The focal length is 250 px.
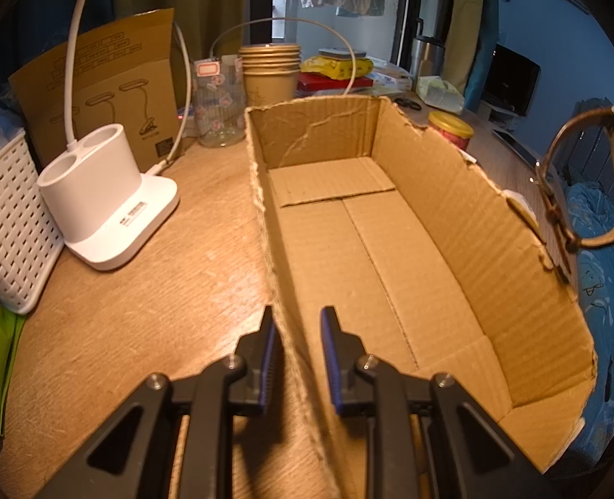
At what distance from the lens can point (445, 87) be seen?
15.78 inches

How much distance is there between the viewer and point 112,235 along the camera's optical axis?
148 millimetres

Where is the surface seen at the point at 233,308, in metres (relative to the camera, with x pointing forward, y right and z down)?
(0.137, -0.042, 0.034)

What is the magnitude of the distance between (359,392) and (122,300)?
0.150 meters

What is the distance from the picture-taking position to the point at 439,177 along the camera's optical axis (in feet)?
0.508

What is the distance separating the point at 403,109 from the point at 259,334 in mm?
468

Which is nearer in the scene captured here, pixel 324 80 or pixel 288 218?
pixel 288 218

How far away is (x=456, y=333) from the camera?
0.128 meters

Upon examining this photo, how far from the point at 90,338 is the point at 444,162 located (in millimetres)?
261

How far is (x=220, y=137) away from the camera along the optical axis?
0.820ft

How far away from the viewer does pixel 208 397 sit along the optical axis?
5.9cm

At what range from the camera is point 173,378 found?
4.14 inches

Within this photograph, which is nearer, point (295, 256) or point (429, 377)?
point (429, 377)

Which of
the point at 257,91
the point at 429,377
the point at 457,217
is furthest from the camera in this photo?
the point at 257,91

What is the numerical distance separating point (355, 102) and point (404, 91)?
0.432 meters

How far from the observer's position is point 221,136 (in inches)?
9.82

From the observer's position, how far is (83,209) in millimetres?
133

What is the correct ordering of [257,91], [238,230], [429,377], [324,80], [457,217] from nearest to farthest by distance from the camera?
[429,377] → [457,217] → [238,230] → [257,91] → [324,80]

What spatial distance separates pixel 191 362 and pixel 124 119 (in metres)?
0.227

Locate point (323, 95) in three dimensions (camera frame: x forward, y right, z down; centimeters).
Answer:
(37.8, 3.1, -26.7)

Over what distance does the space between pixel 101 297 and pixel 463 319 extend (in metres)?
0.240

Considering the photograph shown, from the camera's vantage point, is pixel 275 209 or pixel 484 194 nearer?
pixel 484 194

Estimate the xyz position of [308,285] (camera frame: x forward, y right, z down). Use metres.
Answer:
(0.148, 0.001, 0.021)
